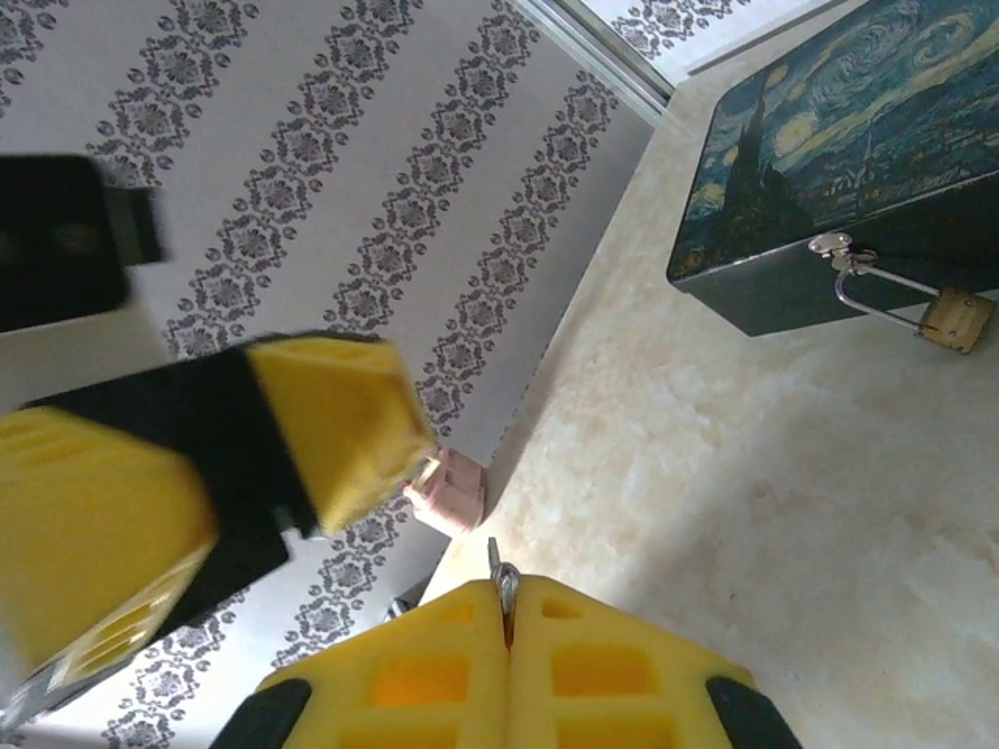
On the screen, which way vertically is the brass padlock located at (952, 320) from the dark blue painted box located at (843, 173)? Up or down?
Answer: down
Suppose the gripper extends 0.13m forward. Do the fingertips end up short of the point level with the brass padlock located at (952, 320)?
Answer: yep
Which horizontal direction must the dark blue painted box located at (843, 173) itself travel to be centred in the picture?
Answer: left
Would moving right or moving left take the gripper toward the brass padlock located at (952, 320)?
Answer: right
